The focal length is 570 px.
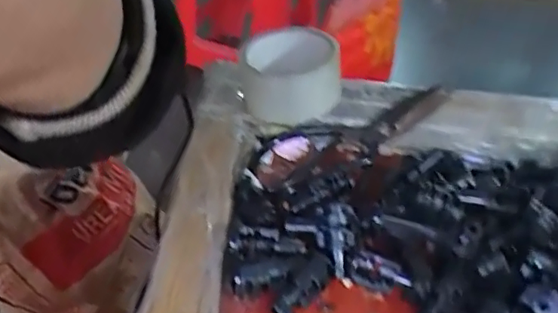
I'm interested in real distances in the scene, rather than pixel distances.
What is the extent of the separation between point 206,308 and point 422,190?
0.566ft

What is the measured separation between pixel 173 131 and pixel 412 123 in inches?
38.53

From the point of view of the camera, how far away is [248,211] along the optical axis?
1.378ft

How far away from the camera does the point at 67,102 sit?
0.197 m

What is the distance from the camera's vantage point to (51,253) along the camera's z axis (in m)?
0.803

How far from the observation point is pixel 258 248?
41.1 cm

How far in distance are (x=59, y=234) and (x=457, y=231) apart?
0.583 m

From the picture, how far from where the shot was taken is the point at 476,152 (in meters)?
0.503

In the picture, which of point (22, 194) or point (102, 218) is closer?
point (22, 194)

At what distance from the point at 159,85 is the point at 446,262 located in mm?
257

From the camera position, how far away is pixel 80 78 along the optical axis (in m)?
0.191

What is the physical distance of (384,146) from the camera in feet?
1.730

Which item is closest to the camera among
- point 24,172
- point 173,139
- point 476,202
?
point 476,202

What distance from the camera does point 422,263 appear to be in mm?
401

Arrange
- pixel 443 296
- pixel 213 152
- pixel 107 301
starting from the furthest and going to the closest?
pixel 107 301, pixel 213 152, pixel 443 296

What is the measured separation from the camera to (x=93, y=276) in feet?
2.828

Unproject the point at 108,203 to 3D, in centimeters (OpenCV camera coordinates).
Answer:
(-24.8, 6.8, 82.2)

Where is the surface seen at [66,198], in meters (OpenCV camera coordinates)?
(-0.283, 0.056, 0.754)

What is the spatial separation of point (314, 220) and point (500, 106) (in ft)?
0.765

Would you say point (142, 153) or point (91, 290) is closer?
point (91, 290)

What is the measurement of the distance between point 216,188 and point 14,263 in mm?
480

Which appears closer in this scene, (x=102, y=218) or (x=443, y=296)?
(x=443, y=296)

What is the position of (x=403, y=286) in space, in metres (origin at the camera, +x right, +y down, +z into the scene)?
(0.086, 0.090, 0.392)
